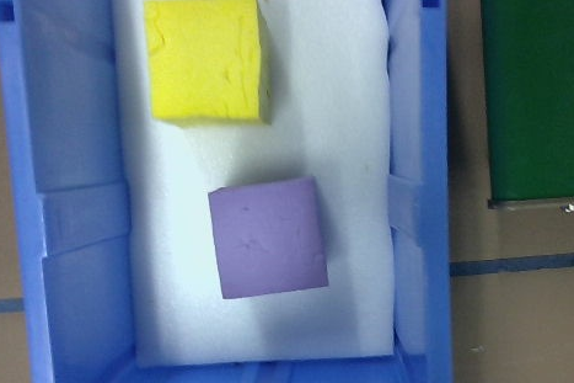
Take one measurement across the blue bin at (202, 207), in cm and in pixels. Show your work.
True span ≈ 20.1 cm
Opposite edges: (17, 211), (447, 203)
Span in the image = √((447 - 17)² + (211 - 203)²) = 430 px
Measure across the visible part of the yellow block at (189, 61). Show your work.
True span ≈ 6.1 cm
Opposite edges: (148, 63), (265, 58)
Span in the image = √((265 - 148)² + (63 - 58)²) = 117 px
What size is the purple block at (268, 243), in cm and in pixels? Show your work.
True span ≈ 6.0 cm
Opposite edges: (261, 184), (275, 291)
Span in the image = √((275 - 261)² + (291 - 184)²) = 108 px
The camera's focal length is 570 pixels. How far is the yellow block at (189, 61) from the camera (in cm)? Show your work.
Distance from the camera = focal length · true span / span in the image = 570 · 6.1 / 117 = 29.7 cm
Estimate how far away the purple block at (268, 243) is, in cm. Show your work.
Distance from the camera = focal length · true span / span in the image = 570 · 6.0 / 108 = 31.7 cm
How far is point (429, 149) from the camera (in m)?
0.260
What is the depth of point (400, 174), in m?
0.326
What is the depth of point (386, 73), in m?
0.358
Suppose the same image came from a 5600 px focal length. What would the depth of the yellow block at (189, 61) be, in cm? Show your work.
Distance from the camera = focal length · true span / span in the image = 5600 · 6.1 / 117 = 292.0 cm
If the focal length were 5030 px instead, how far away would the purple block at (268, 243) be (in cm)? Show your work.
Distance from the camera = focal length · true span / span in the image = 5030 · 6.0 / 108 = 279.4 cm
